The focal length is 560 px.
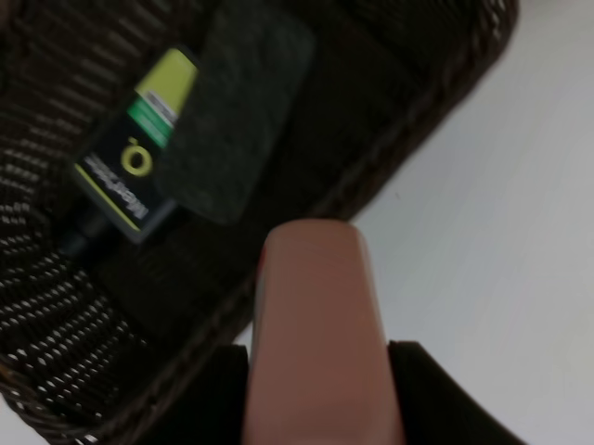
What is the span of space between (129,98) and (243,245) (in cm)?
10.2

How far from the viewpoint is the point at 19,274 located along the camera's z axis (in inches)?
12.53

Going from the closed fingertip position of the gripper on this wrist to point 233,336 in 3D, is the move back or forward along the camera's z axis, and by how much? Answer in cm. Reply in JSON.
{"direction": "forward", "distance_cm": 10.1}

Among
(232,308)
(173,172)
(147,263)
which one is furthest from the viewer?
(147,263)

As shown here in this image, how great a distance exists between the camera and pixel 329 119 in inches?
12.27

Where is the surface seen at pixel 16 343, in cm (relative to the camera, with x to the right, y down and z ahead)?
(-14.3, 5.9, 28.5)

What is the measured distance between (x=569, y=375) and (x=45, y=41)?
1.061 ft

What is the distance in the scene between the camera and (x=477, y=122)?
300 millimetres

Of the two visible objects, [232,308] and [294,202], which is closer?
[232,308]

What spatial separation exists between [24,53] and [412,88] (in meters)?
0.202

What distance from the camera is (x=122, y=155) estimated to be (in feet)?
1.021

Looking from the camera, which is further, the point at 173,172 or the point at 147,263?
the point at 147,263

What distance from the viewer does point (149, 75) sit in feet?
1.018

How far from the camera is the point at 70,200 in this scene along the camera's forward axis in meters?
0.339

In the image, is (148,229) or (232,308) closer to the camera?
(232,308)

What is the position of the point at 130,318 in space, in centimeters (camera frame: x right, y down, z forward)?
(-10.3, 5.6, 34.0)

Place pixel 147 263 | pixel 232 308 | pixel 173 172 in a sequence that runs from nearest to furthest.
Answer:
1. pixel 232 308
2. pixel 173 172
3. pixel 147 263

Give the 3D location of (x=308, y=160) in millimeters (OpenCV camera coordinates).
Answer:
(4, -36, 314)

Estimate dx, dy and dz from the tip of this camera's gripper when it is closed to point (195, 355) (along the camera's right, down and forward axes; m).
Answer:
(-0.046, 0.022, 0.103)

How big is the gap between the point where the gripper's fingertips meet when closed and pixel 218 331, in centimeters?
10.8

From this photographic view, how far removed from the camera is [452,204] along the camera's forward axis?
30.4 centimetres

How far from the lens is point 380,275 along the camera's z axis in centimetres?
31.3

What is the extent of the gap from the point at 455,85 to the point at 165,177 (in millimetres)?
149

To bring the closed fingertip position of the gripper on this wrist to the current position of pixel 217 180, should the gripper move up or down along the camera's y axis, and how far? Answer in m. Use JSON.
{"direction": "up", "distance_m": 0.053}

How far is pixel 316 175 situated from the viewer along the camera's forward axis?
1.028 ft

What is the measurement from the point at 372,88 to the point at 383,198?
6.0 centimetres

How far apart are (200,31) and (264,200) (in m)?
0.107
